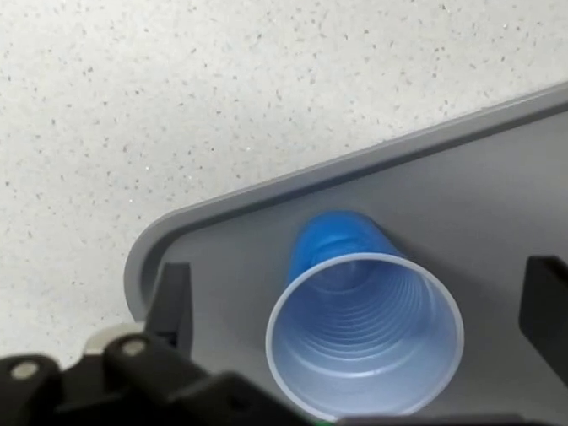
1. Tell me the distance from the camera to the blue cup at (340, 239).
315mm
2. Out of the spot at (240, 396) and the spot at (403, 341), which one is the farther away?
the spot at (403, 341)
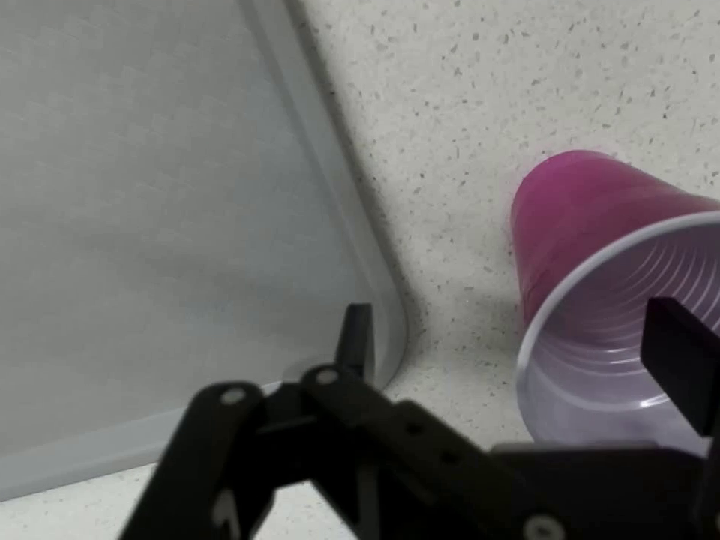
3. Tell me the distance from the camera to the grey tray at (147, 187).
253mm
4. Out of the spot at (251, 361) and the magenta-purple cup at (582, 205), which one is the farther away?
the spot at (251, 361)
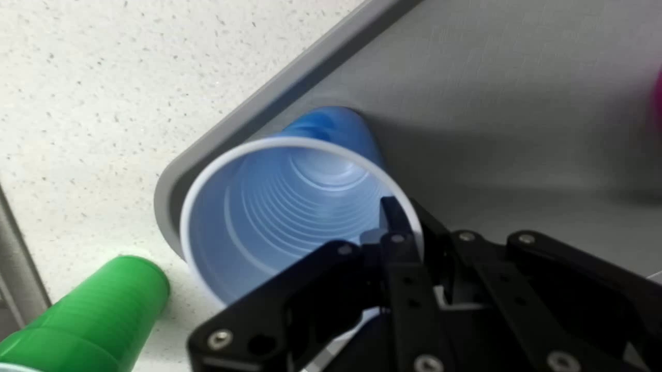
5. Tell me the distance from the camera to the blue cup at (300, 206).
225mm
